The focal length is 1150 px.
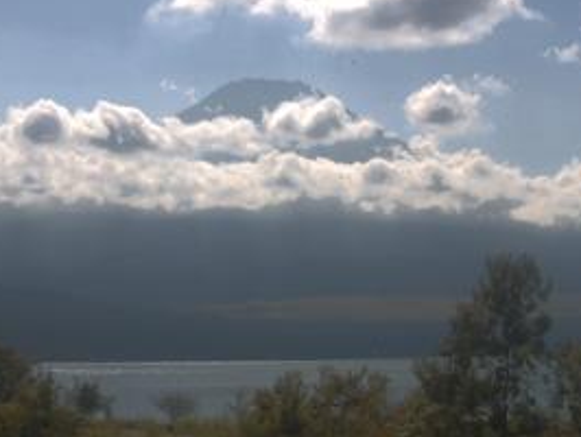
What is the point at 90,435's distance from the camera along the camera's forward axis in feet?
119

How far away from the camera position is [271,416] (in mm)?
35212

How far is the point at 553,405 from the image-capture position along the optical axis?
47.9 metres

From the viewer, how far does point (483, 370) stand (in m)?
45.2

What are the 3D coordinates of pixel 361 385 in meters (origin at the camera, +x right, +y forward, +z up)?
(2.51, 41.10, -5.92)

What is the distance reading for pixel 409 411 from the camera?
149 ft

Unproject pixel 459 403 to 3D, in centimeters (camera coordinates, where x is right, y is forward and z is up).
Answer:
(642, 4409, -700)

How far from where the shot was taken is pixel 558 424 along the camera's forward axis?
45965 millimetres

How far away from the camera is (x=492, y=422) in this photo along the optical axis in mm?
43682

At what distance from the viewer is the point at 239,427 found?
118 feet

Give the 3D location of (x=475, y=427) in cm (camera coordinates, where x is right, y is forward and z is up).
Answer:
(693, 4374, -784)

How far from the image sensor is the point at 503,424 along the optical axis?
1714 inches
